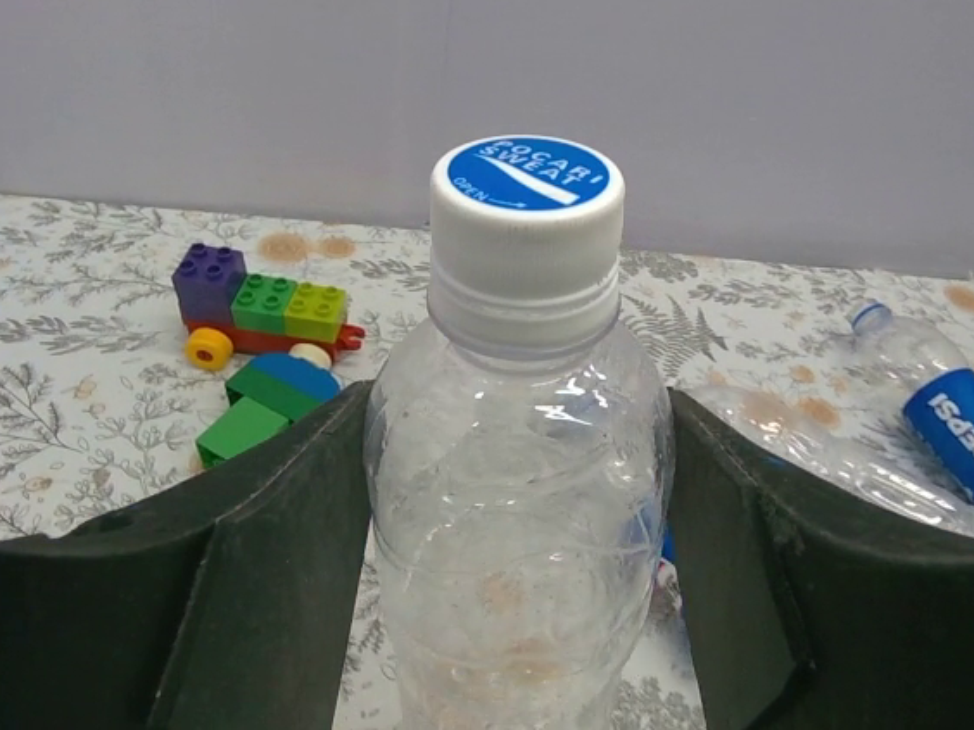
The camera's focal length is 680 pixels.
Is the white cap located at (527, 207) narrow enough to be grasped by fingers that can open only to 0.06 meters?
a. Yes b. No
a

Quick one: in the image, is the white cap located at (527, 207) down or up from the bottle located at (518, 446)?
a. down b. up
b

